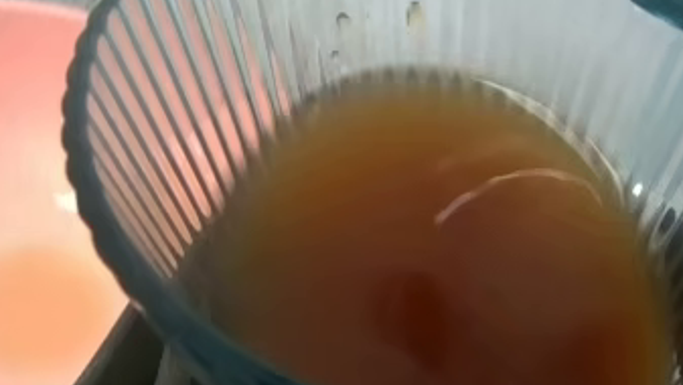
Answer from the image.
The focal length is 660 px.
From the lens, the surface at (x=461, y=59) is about 14 cm away.
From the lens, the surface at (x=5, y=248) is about 24 cm away.
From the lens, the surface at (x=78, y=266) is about 24 cm away.
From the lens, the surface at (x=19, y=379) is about 22 cm away.
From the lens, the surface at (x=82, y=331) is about 23 cm away.
